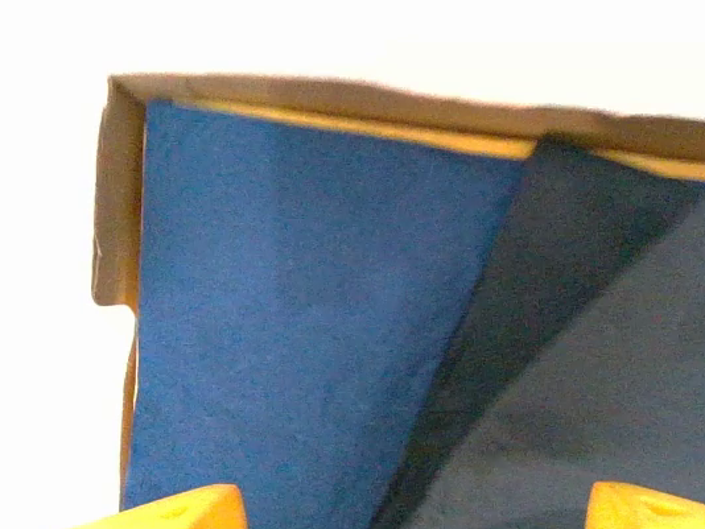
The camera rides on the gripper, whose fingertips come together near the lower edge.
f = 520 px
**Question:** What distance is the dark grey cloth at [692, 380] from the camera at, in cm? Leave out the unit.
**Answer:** 15.4

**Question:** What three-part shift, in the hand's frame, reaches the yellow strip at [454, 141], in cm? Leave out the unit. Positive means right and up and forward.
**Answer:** (+1.3, +5.1, +9.7)

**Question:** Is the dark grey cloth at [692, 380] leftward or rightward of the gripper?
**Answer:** right

